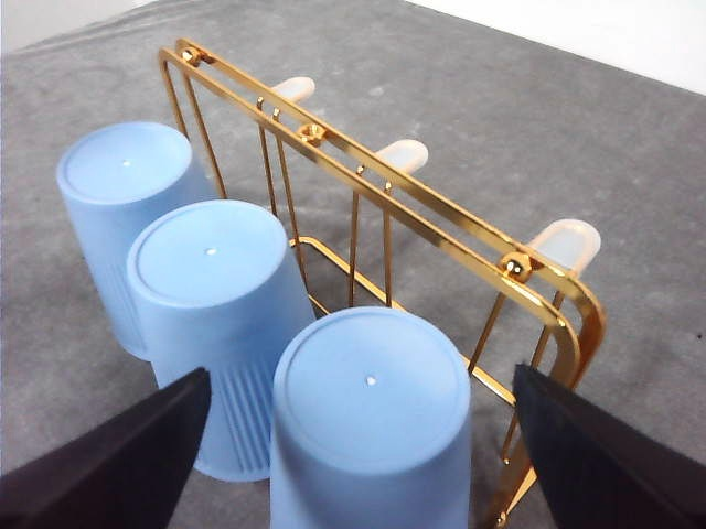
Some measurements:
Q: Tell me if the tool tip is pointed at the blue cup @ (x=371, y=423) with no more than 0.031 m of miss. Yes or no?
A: yes
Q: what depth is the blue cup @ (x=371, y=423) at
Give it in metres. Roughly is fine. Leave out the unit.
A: 0.13
